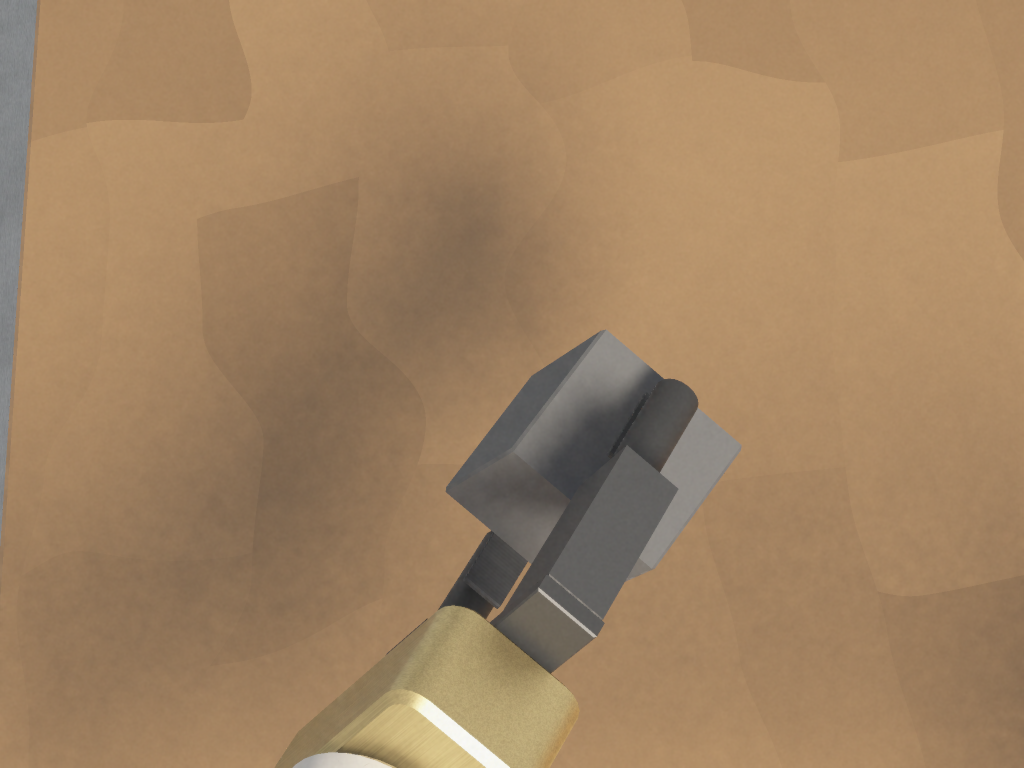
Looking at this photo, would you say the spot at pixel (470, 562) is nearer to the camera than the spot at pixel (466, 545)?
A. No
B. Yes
B
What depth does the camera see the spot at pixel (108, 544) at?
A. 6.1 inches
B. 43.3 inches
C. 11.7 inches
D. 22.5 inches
B
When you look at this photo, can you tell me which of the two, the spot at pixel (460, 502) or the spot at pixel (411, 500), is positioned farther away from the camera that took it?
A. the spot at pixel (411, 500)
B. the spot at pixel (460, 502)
A
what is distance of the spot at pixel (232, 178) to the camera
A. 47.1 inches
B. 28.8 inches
A
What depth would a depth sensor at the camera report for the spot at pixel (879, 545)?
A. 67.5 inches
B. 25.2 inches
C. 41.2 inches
C
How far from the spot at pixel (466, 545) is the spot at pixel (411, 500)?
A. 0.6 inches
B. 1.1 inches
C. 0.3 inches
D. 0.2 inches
B
